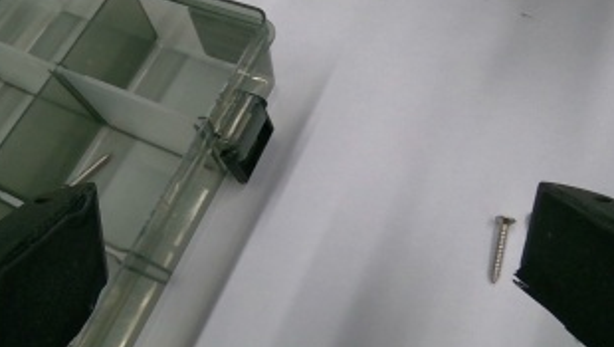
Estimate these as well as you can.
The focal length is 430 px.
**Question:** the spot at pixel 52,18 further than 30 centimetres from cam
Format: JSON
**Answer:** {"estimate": false}

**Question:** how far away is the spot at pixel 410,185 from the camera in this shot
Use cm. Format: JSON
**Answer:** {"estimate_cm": 17.4}

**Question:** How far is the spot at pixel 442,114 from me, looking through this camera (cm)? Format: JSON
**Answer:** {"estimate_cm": 18.5}

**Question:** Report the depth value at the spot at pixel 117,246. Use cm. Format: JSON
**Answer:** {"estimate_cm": 16.7}

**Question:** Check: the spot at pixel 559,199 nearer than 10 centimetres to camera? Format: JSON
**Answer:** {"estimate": true}

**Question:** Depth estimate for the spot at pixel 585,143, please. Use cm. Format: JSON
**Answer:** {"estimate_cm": 17.8}

